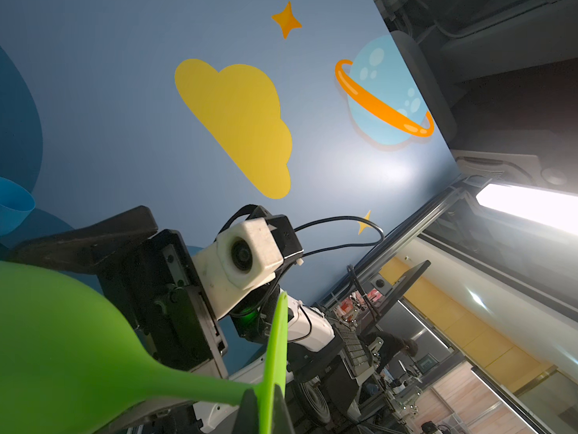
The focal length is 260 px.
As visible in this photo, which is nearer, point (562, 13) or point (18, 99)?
point (18, 99)

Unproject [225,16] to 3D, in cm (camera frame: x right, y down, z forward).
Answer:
(-13.5, -37.5, 57.0)

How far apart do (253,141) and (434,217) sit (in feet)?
1.818

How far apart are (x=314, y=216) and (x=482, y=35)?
2302mm

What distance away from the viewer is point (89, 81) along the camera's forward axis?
53.3 cm

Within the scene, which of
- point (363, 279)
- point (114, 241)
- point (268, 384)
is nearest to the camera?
point (268, 384)

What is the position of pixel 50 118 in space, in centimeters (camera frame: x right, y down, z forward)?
(-50.7, -19.5, 53.0)

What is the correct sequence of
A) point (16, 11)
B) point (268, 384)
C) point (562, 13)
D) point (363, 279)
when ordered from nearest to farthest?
point (268, 384) < point (16, 11) < point (363, 279) < point (562, 13)

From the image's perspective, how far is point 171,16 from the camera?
545 millimetres

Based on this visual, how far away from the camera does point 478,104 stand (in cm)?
283.0

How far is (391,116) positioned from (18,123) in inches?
33.15

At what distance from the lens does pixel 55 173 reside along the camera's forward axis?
55.5 cm

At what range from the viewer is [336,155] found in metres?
0.712

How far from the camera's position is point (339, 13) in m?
0.627

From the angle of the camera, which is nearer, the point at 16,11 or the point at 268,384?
the point at 268,384

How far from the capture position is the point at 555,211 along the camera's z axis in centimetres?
58.2

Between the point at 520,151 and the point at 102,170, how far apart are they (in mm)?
2891

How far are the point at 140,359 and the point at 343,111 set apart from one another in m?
0.682

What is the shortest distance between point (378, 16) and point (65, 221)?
841mm

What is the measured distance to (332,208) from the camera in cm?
75.2

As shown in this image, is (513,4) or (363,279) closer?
(363,279)

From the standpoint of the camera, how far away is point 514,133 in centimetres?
252.1

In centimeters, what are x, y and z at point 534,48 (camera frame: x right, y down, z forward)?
(155.0, -99.0, 203.6)
